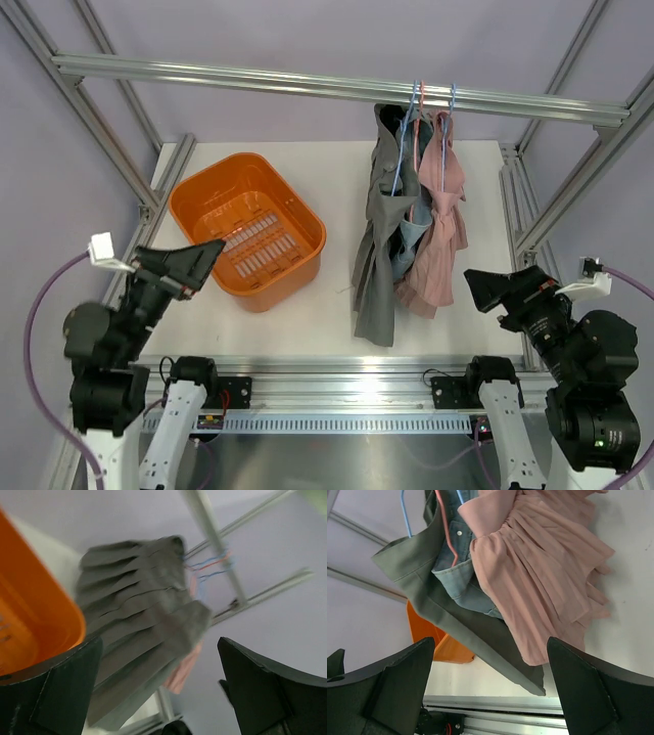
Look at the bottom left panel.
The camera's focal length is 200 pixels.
[INFO] required lateral move for the grey skirt seen at (138,622): left
[INFO] the grey skirt seen at (138,622) camera depth: 48.7cm
